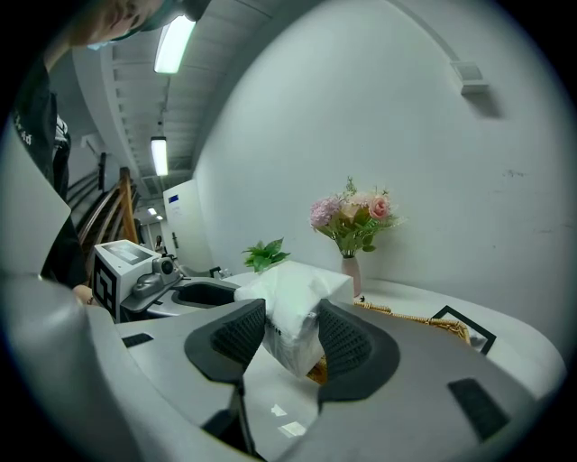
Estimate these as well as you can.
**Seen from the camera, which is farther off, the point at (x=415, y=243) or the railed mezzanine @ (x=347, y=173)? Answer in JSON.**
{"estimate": null}

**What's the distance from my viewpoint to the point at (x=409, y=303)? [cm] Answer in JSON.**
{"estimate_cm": 27.9}

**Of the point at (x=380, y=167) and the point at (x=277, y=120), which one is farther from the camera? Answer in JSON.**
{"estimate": "point at (x=277, y=120)"}

